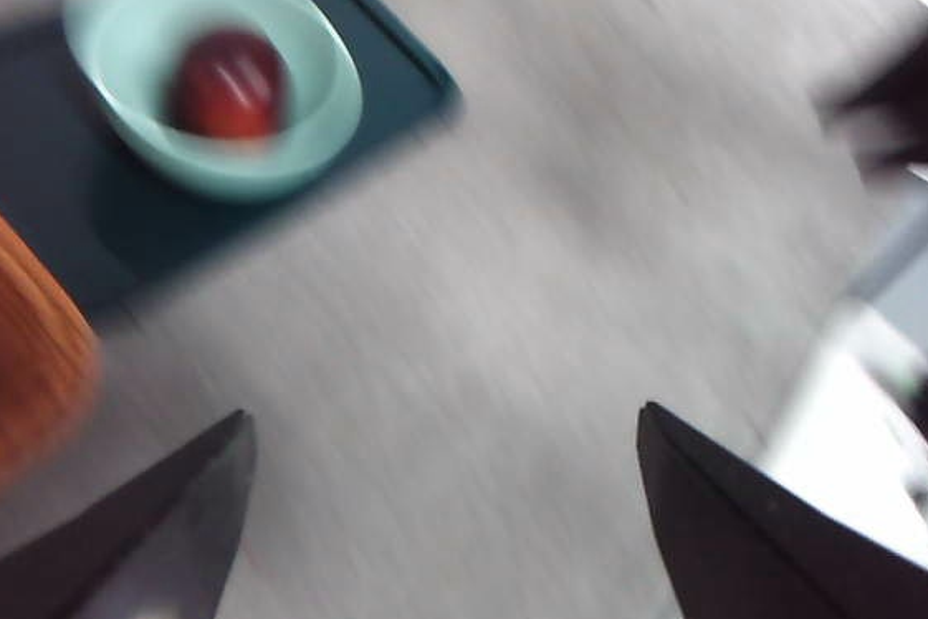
If the gripper swept sideways toward the apple, which of its sides, right or left, would the gripper reach first, as seen from the camera?
(A) left
(B) right
B
Relative to the gripper, which way, left or right in the camera view, is the apple's sideways misalignment?
(A) right
(B) left
B
